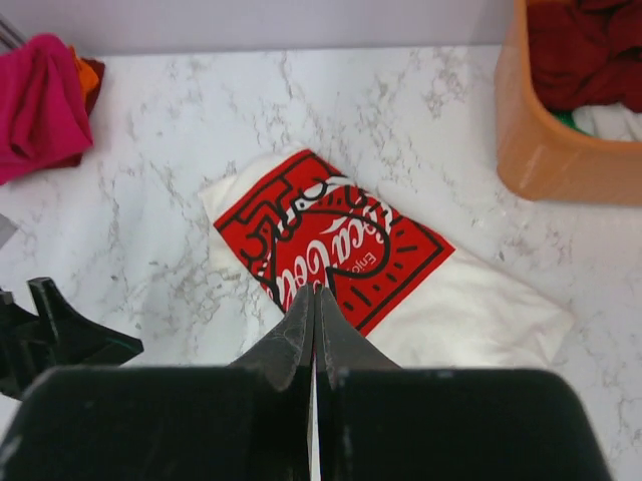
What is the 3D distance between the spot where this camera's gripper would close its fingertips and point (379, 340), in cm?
35.6

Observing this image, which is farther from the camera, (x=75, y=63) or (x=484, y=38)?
(x=75, y=63)

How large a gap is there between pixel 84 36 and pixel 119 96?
0.444ft

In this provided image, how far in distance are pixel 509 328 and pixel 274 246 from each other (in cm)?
30.7

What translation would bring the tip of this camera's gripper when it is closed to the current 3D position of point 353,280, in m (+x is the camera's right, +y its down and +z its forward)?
(0.045, 0.027, 0.338)

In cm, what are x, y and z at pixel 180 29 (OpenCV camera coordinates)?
(-23.7, -36.2, 66.2)

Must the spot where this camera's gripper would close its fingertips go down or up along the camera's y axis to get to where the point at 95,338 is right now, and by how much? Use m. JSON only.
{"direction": "down", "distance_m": 0.064}

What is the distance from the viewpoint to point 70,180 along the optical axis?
25.62 inches

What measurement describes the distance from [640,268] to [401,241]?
0.281 meters

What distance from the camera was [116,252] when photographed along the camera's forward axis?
0.588m

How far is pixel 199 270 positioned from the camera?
55.5 centimetres

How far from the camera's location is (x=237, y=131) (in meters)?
0.626

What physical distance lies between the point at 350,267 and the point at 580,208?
0.991 ft

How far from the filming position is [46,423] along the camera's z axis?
0.105 feet

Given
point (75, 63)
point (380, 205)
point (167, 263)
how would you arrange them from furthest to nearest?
1. point (75, 63)
2. point (167, 263)
3. point (380, 205)

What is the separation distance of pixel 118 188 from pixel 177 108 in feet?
0.548

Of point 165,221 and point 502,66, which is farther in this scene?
point 165,221

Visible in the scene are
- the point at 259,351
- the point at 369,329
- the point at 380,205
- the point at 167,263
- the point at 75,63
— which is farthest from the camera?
the point at 75,63

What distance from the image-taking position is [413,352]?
1.544ft

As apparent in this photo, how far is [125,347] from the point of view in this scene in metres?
0.366

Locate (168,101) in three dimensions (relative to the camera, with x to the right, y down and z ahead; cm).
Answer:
(-26.1, -24.2, 67.4)

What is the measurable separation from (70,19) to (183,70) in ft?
0.683

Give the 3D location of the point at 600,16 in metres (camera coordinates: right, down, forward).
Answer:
(0.337, -0.270, 0.465)

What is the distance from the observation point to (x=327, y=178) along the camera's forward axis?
0.551 m

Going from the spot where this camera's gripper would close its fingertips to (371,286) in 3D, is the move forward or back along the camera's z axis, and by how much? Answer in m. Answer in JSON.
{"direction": "forward", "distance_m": 0.334}

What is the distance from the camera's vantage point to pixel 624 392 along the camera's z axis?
1.381 feet
